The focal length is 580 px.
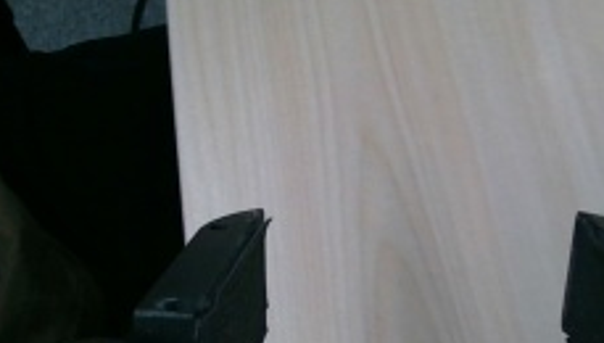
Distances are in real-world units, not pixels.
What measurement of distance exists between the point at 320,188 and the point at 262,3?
0.281ft

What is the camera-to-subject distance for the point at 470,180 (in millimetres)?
199

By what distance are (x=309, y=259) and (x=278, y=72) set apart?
0.250 feet

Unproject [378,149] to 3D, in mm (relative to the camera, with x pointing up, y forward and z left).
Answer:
(8, 209, -28)

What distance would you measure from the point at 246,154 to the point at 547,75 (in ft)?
0.383

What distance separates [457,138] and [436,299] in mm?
60

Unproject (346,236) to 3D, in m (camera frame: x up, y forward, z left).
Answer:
(-0.023, 0.198, -0.016)

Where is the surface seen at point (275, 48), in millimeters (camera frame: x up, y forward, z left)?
(48, 233, 10)

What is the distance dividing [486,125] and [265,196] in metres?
0.085

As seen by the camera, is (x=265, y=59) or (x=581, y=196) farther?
(x=265, y=59)

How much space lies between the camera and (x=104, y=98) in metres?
0.349

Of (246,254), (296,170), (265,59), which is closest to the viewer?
(246,254)

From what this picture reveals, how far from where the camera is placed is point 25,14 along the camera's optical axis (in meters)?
1.124

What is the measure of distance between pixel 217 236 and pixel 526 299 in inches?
5.00

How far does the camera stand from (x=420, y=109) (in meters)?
0.213

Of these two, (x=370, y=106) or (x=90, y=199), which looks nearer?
(x=370, y=106)

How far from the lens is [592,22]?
21.7 centimetres

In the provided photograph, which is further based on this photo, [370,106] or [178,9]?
[178,9]

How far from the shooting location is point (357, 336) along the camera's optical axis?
184mm

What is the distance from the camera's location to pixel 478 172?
0.655ft

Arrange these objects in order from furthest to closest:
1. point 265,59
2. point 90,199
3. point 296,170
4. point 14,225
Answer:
point 90,199 > point 14,225 > point 265,59 > point 296,170

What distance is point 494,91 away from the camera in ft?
0.694

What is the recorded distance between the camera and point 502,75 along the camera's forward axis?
21.4 cm
